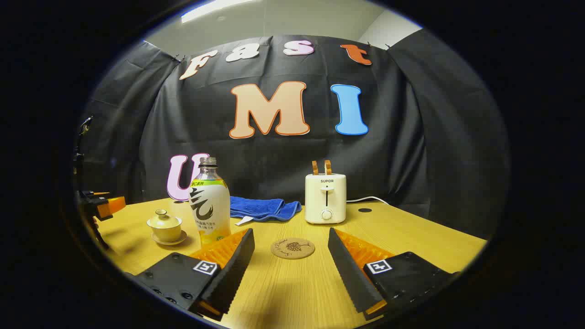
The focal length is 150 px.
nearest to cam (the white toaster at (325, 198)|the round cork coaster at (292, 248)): The round cork coaster.
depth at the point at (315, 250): 10.4 inches.
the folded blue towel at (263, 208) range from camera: 21.6 inches.
